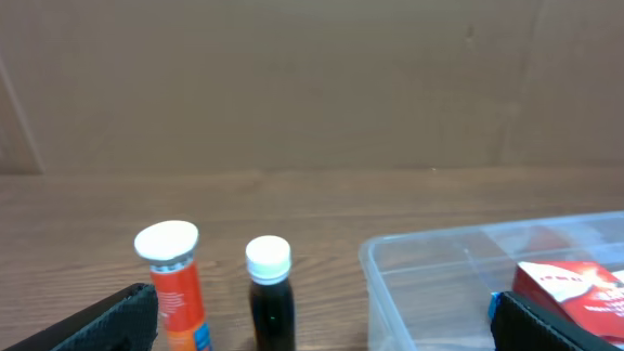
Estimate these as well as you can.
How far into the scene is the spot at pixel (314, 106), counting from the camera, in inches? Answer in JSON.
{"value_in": 23}
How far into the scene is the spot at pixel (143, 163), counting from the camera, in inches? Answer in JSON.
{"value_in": 25}
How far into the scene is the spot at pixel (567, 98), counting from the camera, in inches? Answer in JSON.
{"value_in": 23}
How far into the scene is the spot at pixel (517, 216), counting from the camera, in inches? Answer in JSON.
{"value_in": 19}
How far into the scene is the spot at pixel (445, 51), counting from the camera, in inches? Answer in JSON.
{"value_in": 22}
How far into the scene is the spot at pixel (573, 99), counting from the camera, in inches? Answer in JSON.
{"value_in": 23}
